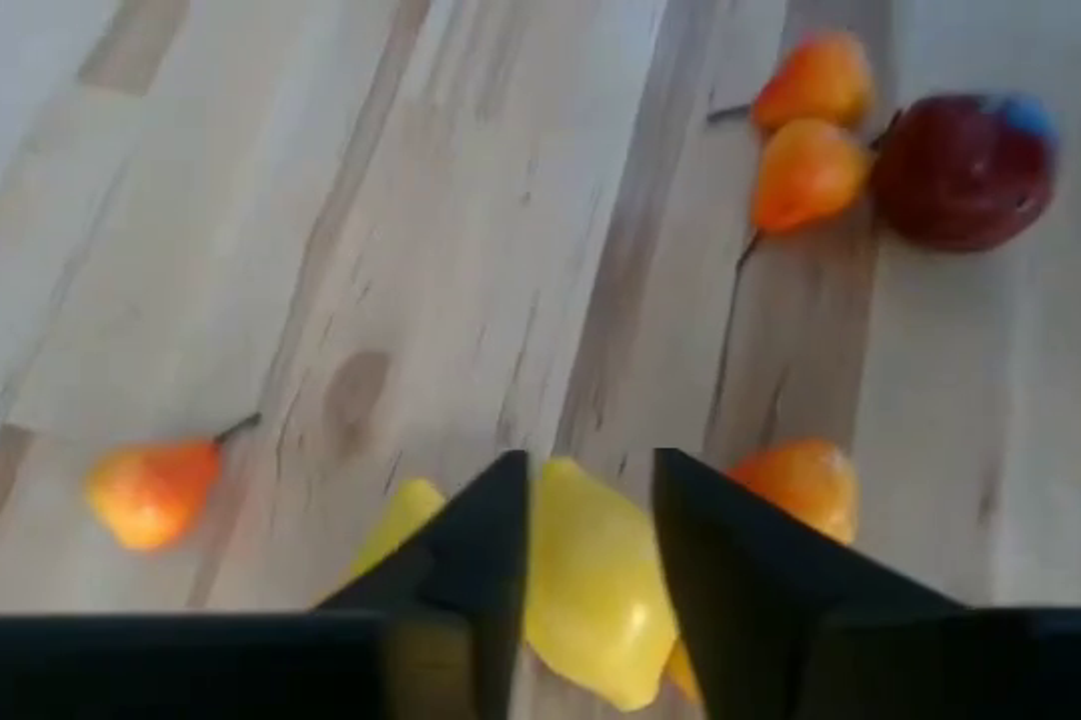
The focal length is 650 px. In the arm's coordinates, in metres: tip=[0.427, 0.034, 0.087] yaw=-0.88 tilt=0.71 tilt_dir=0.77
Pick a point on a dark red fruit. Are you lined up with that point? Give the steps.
Dark red fruit: at (961, 171)
Going straight down, the gripper lands at: (597, 508)
Error right in the image: about 0.104 m
Error up in the image: about 0.091 m
Image right, in the arm's axes = (cos(yaw), sin(yaw)) = (cos(-0.88), sin(-0.88)) = (0.637, -0.771)
Image up, in the arm's axes = (-sin(yaw), cos(yaw)) = (0.771, 0.637)
Move = error right * image right + error up * image up = 0.104 * (0.637, -0.771) + 0.091 * (0.771, 0.637) = (0.136, -0.022) m
Goal = tip + move = (0.427, 0.034) + (0.136, -0.022) = (0.563, 0.012) m
Length of the move = sqrt(0.136^2 + (-0.022)^2) = 0.138 m
Lined up (within 0.02 m)? 0.138 >= 0.02, so no
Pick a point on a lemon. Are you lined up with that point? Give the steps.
Lemon: at (585, 581)
Going straight down, the gripper lands at: (597, 508)
Error right in the image: about -0.003 m
Error up in the image: about -0.017 m
Image right, in the arm's axes = (cos(yaw), sin(yaw)) = (cos(-0.88), sin(-0.88)) = (0.637, -0.771)
Image up, in the arm's axes = (-sin(yaw), cos(yaw)) = (0.771, 0.637)
Move = error right * image right + error up * image up = -0.003 * (0.637, -0.771) + (-0.017) * (0.771, 0.637) = (-0.015, -0.009) m
Goal = tip + move = (0.427, 0.034) + (-0.015, -0.009) = (0.412, 0.025) m
Length of the move = sqrt((-0.015)^2 + (-0.009)^2) = 0.017 m
Lined up (within 0.02 m)? 0.017 < 0.02, so yes
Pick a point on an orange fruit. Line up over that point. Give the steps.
Orange fruit: at (797, 483)
Going straight down, the gripper lands at: (597, 508)
Error right in the image: about 0.054 m
Error up in the image: about 0.007 m
Image right, in the arm's axes = (cos(yaw), sin(yaw)) = (cos(-0.88), sin(-0.88)) = (0.637, -0.771)
Image up, in the arm's axes = (-sin(yaw), cos(yaw)) = (0.771, 0.637)
Move = error right * image right + error up * image up = 0.054 * (0.637, -0.771) + 0.007 * (0.771, 0.637) = (0.040, -0.037) m
Goal = tip + move = (0.427, 0.034) + (0.040, -0.037) = (0.467, -0.003) m
Length of the move = sqrt(0.040^2 + (-0.037)^2) = 0.054 m
Lined up already (within 0.02 m)? 0.054 >= 0.02, so no
